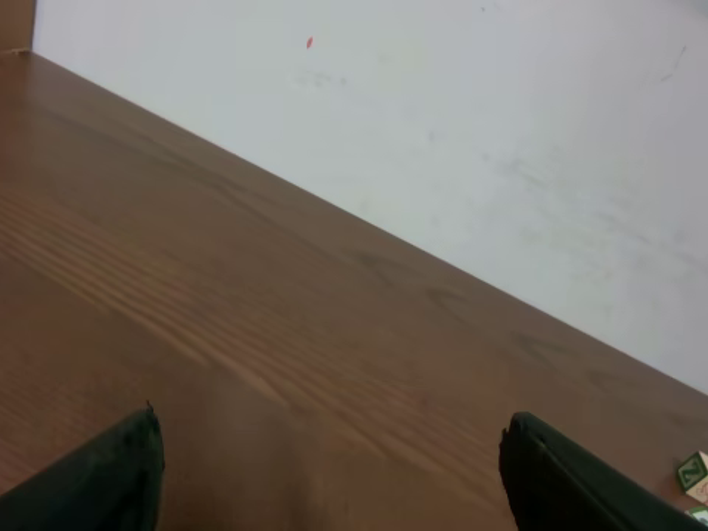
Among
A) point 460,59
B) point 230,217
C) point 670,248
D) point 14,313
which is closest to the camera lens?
point 14,313

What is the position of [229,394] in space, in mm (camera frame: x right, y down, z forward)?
(-80, 82, 302)

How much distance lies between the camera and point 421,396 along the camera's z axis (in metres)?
0.384

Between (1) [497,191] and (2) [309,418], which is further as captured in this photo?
(1) [497,191]

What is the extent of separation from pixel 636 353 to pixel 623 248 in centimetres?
14.9

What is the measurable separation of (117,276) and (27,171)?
0.485 ft

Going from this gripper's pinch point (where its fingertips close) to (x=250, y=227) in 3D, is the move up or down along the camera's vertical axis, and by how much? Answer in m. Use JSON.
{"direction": "up", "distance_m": 0.072}

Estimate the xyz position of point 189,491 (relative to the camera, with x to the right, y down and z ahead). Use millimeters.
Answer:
(-85, 116, 241)

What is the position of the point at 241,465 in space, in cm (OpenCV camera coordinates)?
(-6.4, 11.3, 26.7)

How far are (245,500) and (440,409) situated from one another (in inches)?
7.14

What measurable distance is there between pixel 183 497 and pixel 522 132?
1.599 feet

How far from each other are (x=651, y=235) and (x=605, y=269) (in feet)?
0.200

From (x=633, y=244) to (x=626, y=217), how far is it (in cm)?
3.5

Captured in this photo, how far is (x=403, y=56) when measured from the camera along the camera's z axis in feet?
1.738

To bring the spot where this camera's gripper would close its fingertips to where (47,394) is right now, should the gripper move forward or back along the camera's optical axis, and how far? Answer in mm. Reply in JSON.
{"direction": "forward", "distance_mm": 154}

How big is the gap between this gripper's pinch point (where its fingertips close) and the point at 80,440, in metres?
0.204

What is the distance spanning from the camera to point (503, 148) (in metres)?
0.550

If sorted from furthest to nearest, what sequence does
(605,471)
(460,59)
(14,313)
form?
1. (460,59)
2. (14,313)
3. (605,471)

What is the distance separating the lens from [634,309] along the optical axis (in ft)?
1.970

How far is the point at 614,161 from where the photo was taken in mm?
537

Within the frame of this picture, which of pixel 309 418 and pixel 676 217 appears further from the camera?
pixel 676 217

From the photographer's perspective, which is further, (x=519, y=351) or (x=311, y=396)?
(x=519, y=351)

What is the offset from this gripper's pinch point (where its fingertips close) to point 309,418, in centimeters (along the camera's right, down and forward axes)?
(-2.5, 6.7, 22.1)

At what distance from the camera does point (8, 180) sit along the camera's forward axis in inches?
14.77

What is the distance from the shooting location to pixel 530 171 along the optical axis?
0.556 metres

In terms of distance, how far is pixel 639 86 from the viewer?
0.505 meters

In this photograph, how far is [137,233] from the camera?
0.392 m
